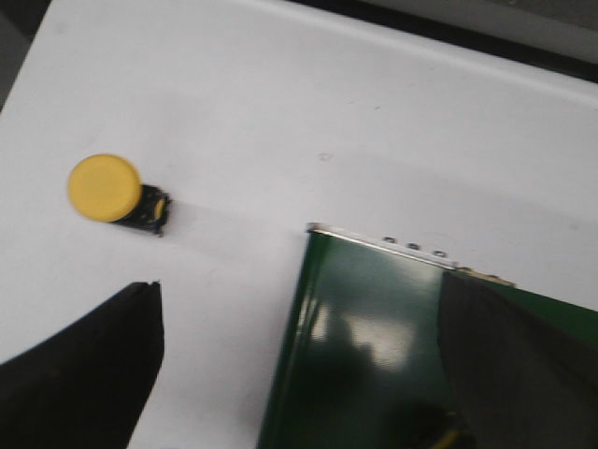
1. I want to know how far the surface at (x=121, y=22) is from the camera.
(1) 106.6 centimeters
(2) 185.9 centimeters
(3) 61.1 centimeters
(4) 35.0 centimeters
4
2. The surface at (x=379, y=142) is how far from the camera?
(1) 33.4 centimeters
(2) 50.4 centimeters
1
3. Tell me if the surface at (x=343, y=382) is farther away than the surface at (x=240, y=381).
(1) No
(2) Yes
1
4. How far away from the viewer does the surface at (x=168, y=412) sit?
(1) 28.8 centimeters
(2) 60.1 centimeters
1
